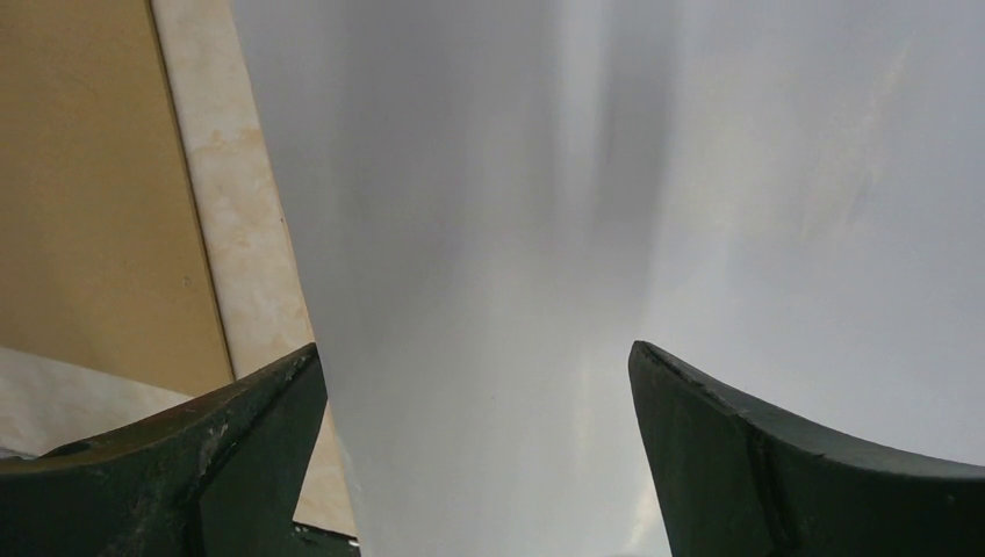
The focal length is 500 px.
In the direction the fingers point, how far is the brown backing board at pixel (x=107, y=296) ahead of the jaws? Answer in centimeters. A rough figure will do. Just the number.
11
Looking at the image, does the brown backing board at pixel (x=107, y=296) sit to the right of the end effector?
No.
